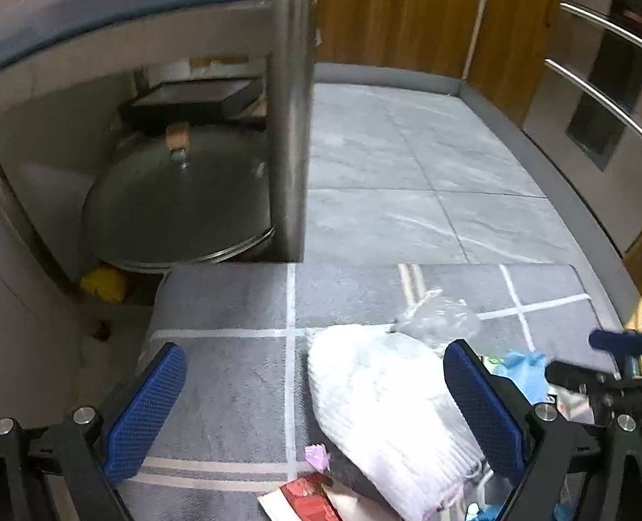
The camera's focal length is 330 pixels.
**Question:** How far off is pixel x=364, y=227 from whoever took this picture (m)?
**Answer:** 0.712 m

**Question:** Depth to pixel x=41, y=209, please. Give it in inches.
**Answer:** 14.5 in

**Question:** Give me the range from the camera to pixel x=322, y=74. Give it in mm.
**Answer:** 1231 mm

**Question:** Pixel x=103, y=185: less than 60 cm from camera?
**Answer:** yes

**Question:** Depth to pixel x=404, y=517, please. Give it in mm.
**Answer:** 146 mm

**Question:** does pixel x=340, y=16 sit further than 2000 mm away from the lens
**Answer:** no

